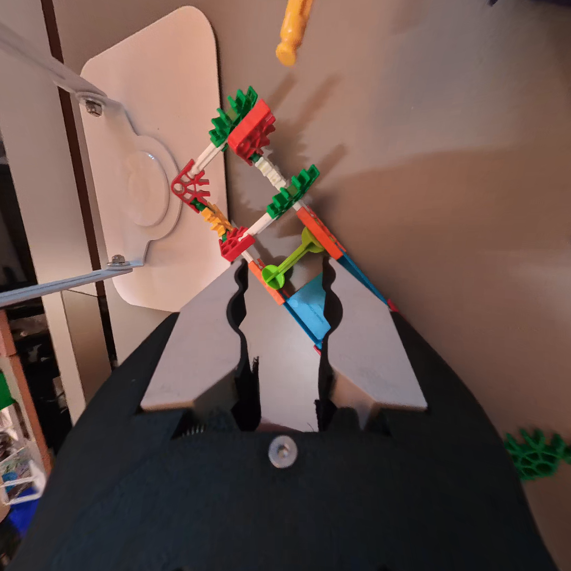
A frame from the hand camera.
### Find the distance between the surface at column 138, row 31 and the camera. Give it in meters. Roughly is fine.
Approximately 0.19 meters

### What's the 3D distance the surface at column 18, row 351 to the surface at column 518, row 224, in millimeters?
Approximately 2024 millimeters

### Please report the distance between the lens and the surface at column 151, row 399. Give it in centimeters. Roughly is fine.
Approximately 6 centimeters

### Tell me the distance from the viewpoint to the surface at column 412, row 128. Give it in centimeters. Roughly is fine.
Approximately 13 centimeters

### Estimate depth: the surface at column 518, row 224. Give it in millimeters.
Approximately 116 millimeters

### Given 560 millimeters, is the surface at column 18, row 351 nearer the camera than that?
No

